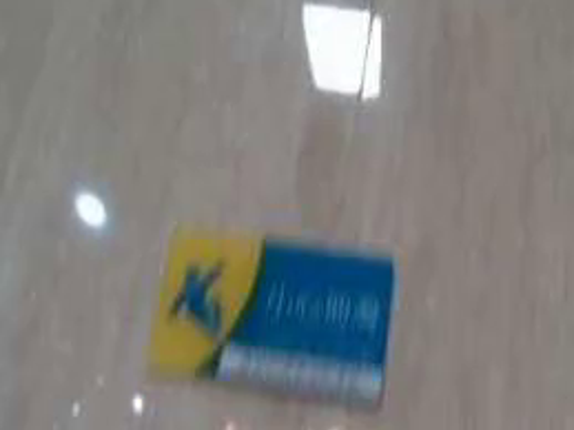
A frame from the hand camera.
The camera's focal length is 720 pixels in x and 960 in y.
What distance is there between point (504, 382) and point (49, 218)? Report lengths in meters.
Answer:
0.24 m
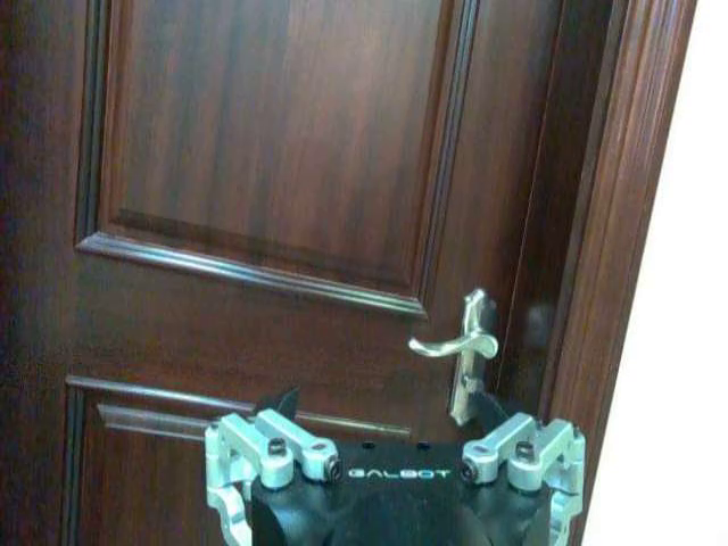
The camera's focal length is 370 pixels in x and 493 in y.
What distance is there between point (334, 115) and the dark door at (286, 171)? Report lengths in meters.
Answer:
0.08 m
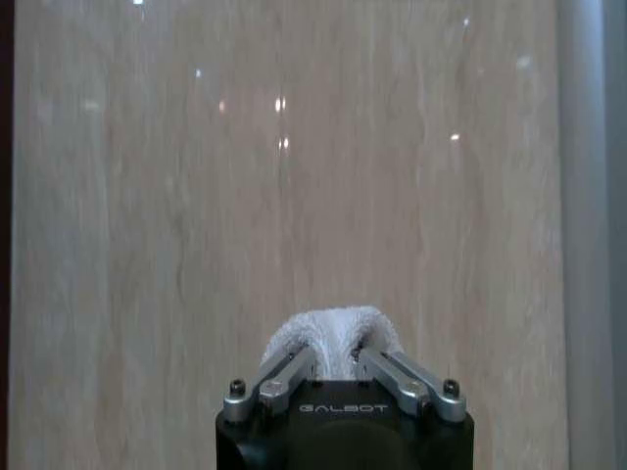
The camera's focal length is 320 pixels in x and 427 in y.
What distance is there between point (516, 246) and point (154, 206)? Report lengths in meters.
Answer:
0.31 m
